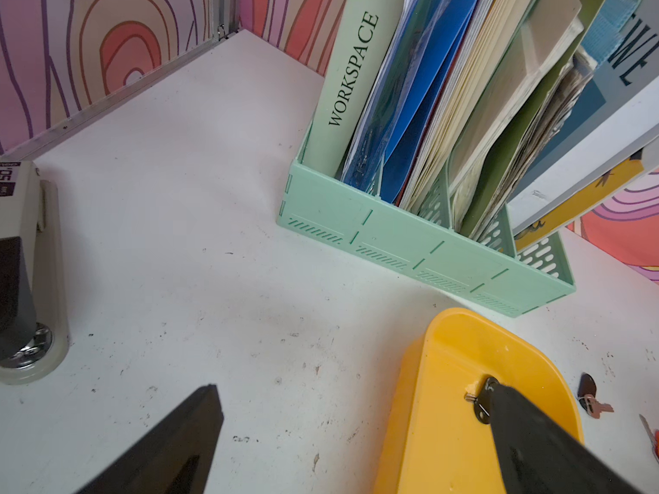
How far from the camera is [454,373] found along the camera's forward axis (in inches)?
11.77

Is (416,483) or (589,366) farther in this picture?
(589,366)

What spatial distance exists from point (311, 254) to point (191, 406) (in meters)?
0.234

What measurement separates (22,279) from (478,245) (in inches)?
13.47

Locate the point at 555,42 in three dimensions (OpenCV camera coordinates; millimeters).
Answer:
(161, -137, 189)

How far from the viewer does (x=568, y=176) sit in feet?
0.940

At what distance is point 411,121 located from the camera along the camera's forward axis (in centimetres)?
25.7

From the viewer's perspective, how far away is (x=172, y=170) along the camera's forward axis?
1.037ft

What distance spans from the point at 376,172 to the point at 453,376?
0.711 feet

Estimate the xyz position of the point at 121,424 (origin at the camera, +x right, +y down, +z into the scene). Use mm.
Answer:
(-139, 112, 210)

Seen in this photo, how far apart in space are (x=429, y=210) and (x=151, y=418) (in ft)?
1.016

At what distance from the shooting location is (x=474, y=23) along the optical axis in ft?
0.646

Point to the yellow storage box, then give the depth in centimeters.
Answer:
[443, 432], 26.7 centimeters

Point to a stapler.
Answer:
[6,273]

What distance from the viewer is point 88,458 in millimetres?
199

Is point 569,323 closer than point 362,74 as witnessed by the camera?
No

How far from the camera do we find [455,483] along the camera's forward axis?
24.9cm

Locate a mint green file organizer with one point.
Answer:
(426, 254)

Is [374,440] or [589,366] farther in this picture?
[589,366]

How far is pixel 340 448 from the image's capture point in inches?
9.40
